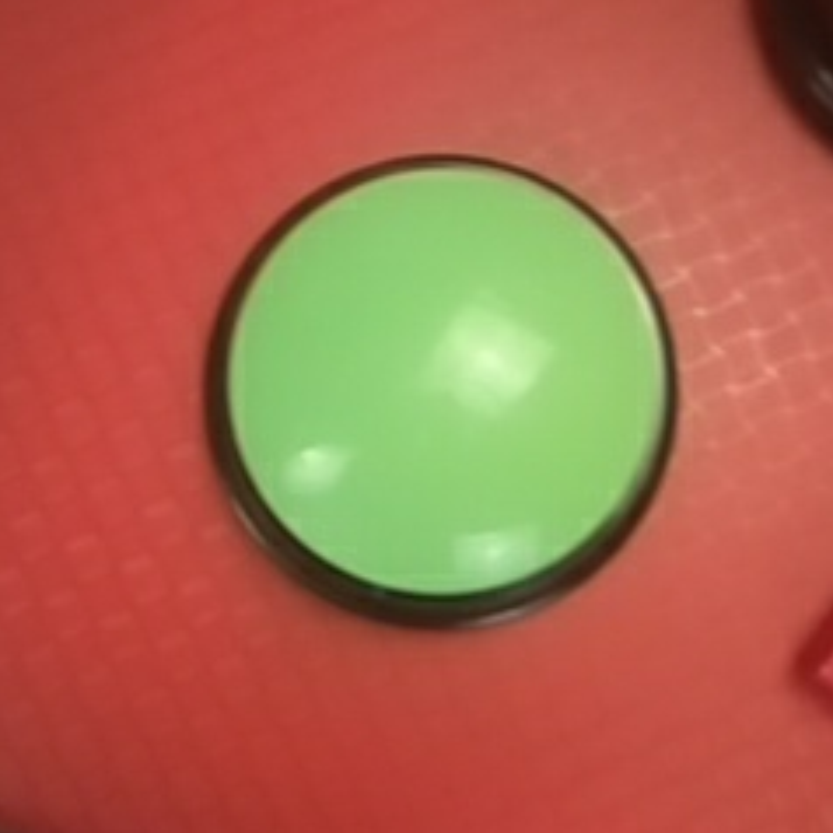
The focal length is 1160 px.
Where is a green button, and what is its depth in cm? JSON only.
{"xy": [442, 386], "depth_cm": 19.0}
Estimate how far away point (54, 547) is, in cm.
21.4
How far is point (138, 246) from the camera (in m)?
0.216
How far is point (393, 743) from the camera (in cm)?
21.8
